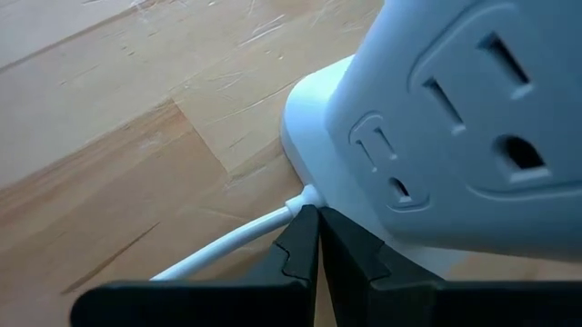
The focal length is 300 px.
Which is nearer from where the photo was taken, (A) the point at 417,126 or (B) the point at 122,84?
(A) the point at 417,126

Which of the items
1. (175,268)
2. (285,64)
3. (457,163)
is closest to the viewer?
(457,163)

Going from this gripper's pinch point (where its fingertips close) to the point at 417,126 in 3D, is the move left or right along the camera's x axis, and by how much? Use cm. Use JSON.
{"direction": "right", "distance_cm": 2.0}

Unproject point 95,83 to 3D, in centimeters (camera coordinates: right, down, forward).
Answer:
(-8.0, -3.3, 11.8)

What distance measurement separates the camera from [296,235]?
0.077 meters

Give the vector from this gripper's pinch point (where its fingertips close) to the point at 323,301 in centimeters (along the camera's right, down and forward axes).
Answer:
(0.1, 3.2, 0.2)

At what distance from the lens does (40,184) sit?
0.347 feet

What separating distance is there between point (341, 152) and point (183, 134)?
0.064 meters

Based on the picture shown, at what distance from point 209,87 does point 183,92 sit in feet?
0.036

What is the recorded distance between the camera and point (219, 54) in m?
0.131

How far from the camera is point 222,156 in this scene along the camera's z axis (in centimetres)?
12.1

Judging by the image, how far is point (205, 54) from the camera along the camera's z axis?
0.427ft

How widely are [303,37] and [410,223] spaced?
9.9cm

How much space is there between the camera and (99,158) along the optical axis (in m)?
0.112

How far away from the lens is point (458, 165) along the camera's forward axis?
0.064 m

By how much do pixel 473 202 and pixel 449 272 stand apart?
0.250 ft

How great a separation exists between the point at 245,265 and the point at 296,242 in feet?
0.153

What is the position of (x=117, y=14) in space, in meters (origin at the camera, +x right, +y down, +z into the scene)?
(-0.076, -0.066, 0.127)

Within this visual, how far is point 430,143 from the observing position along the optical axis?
0.069 meters

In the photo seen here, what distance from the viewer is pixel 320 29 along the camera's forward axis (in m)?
0.145

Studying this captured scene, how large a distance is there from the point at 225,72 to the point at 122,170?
59mm

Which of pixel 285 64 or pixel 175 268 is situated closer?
pixel 175 268

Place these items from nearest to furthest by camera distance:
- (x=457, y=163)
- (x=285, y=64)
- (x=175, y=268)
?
(x=457, y=163) < (x=175, y=268) < (x=285, y=64)

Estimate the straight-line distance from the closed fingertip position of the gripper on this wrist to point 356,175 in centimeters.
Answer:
2.0

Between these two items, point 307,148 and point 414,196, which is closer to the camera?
point 414,196

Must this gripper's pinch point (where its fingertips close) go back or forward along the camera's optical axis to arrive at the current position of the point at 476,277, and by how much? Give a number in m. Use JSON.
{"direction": "forward", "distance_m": 0.019}

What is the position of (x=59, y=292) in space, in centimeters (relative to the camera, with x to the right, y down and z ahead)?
(-8.0, 4.3, 9.9)
